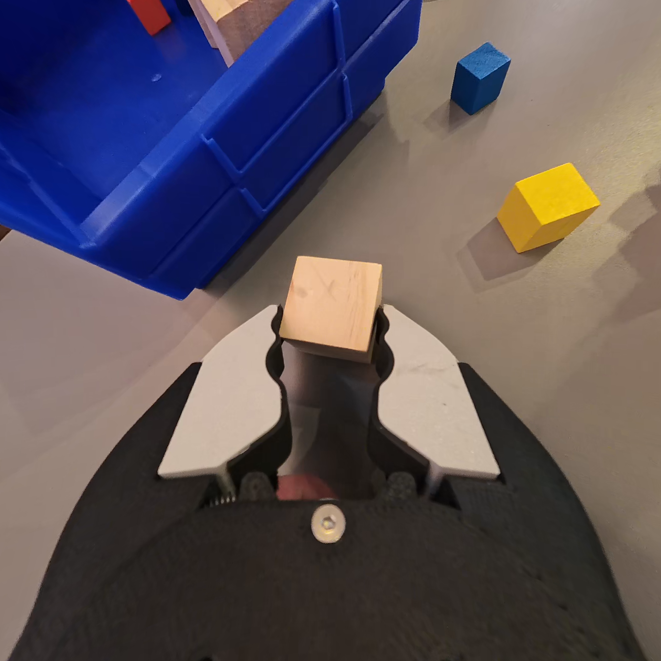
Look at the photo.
Which sits closer to the camera, the spot at [42, 386] or the pale wooden cube located at [331, 304], in this frame?
=> the pale wooden cube located at [331, 304]
Camera-to-spot at [63, 366] range?
=> 188 millimetres
If I'm looking through this camera, how far away is the red block located at [150, 14]?
=> 204 millimetres
Which object, the spot at [235, 441] or the spot at [269, 157], has more distance to the camera?
=> the spot at [269, 157]
From where this photo was taken, how far away is the blue bin located at [279, 136]?
=> 129 millimetres
Could you estimate how much farther the spot at [519, 107] is from the camera than the spot at [533, 177]?
=> 38 millimetres
the depth at the spot at [60, 179]?
=> 151 millimetres
